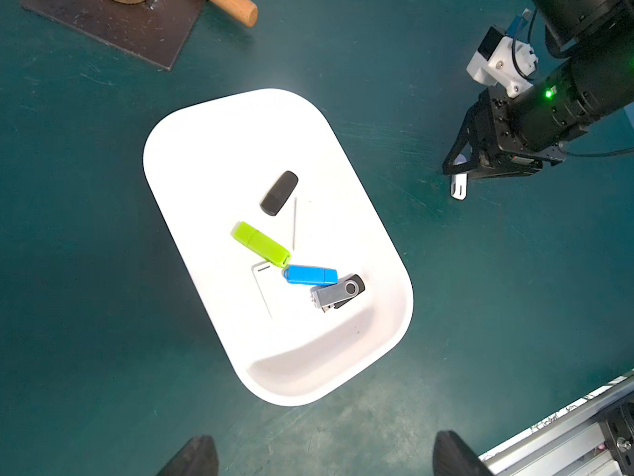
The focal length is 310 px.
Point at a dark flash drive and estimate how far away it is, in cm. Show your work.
Location: (274, 200)
Edge pixels: (265, 212), (293, 174)
Span in pixels = √((293 − 265)² + (212 − 174)²) = 47 px
Actual span ≈ 4.9 cm
Distance from the camera = focal length × actual span / span in pixels = 310 × 4.9 / 47 = 32.3 cm
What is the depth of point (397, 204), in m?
0.366
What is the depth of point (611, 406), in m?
0.380
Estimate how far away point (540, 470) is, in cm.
33.5
